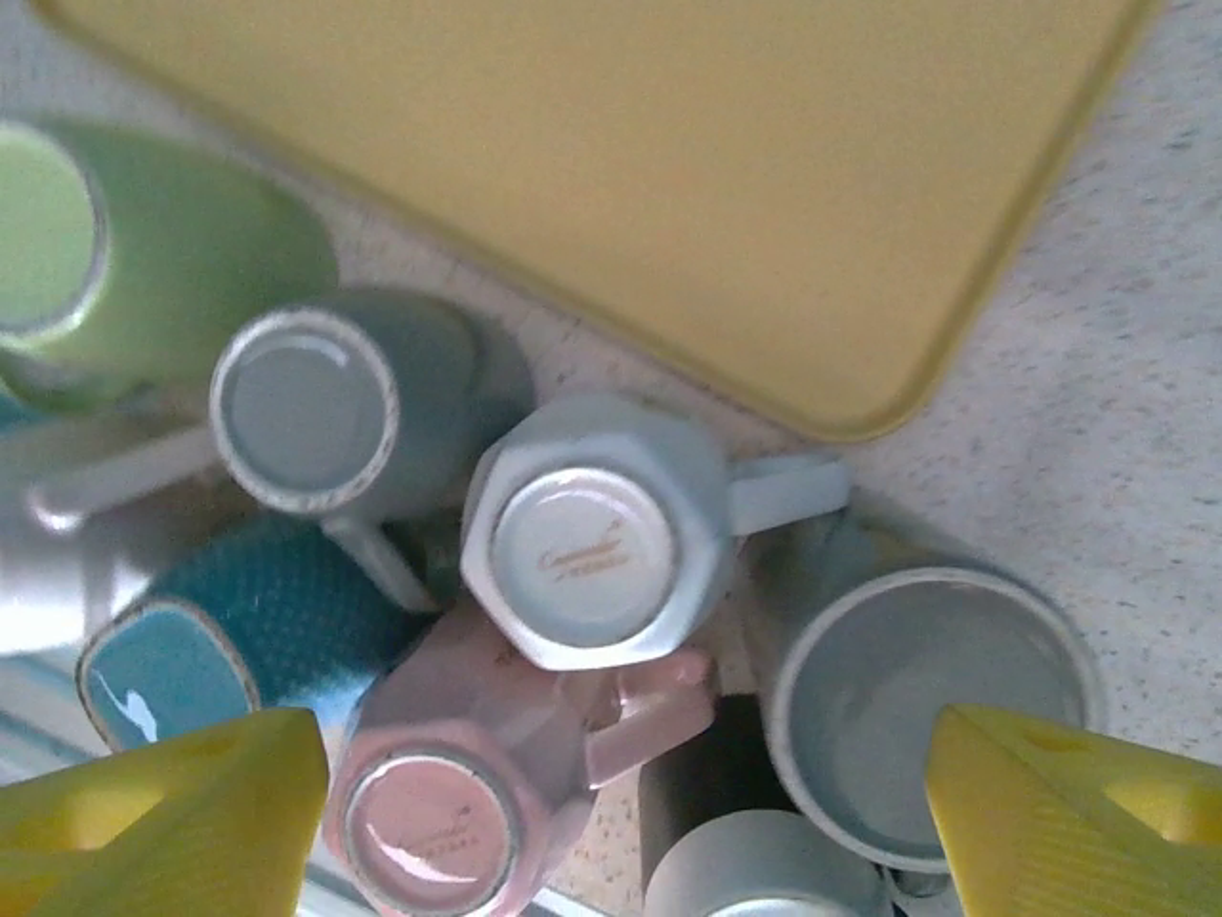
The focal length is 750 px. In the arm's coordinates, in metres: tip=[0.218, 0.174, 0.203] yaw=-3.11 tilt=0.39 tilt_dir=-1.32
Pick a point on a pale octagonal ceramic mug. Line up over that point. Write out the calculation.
Pale octagonal ceramic mug: pixel (583, 541)
Where the gripper would land: (654, 583)
Gap right in the picture ~ -0.018 m
Gap up in the picture ~ 0.010 m
Picture right, in the arm's axes = (cos(yaw), sin(yaw)) = (cos(-3.11), sin(-3.11)) = (-1.000, -0.032)
Picture up, in the arm's axes = (-sin(yaw), cos(yaw)) = (0.032, -1.000)
Move = gap right * picture right + gap up * picture up = -0.018 * (-1.000, -0.032) + 0.010 * (0.032, -1.000) = (0.018, -0.009) m
Target = tip + move = (0.218, 0.174) + (0.018, -0.009) = (0.236, 0.165) m
Distance to move = sqrt(0.018**2 + (-0.009)**2) = 0.02012 m
Lined up before moving (within 0.02 m)? 0.02012 >= 0.02, so no
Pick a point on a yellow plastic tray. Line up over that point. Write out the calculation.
Yellow plastic tray: pixel (631, 172)
Where the gripper would land: (654, 583)
Gap right in the picture ~ -0.013 m
Gap up in the picture ~ 0.127 m
Picture right, in the arm's axes = (cos(yaw), sin(yaw)) = (cos(-3.11), sin(-3.11)) = (-1.000, -0.032)
Picture up, in the arm's axes = (-sin(yaw), cos(yaw)) = (0.032, -1.000)
Move = gap right * picture right + gap up * picture up = -0.013 * (-1.000, -0.032) + 0.127 * (0.032, -1.000) = (0.017, -0.127) m
Target = tip + move = (0.218, 0.174) + (0.017, -0.127) = (0.235, 0.047) m
Distance to move = sqrt(0.017**2 + (-0.127)**2) = 0.128 m
Lined up before moving (within 0.02 m)? 0.128 >= 0.02, so no
